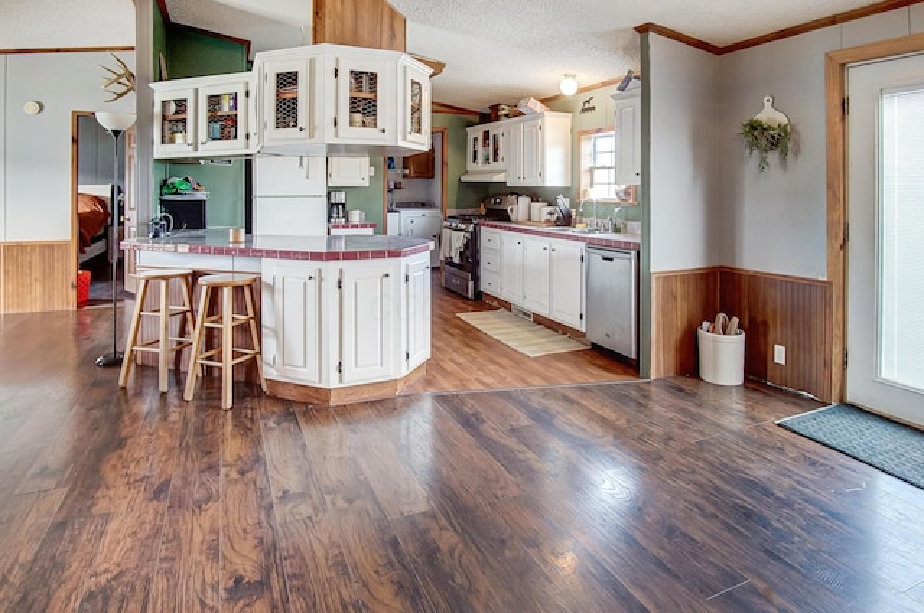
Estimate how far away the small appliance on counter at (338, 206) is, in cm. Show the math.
Edges: (337, 189), (337, 223)
Actual size: about 33.0 cm
Size in pixels = 223 - 189 = 34 px
Focal length: about 620 px
Distance = focal length * actual size / size in pixels = 620 * 33.0 / 34 = 601.8 cm
